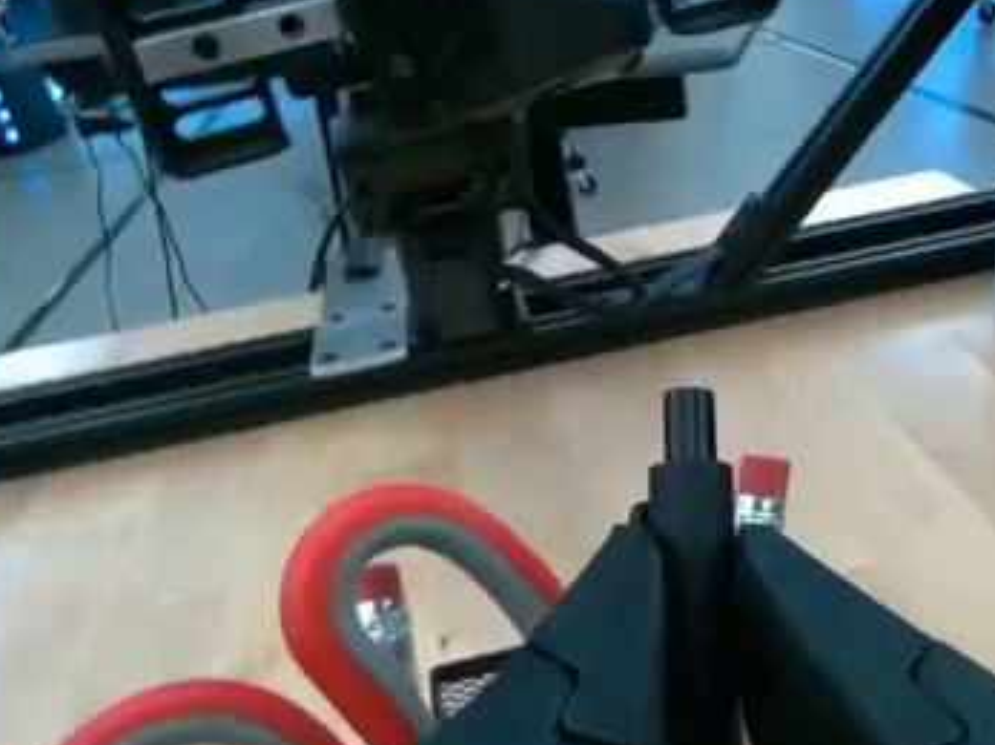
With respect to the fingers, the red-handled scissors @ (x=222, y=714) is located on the left.
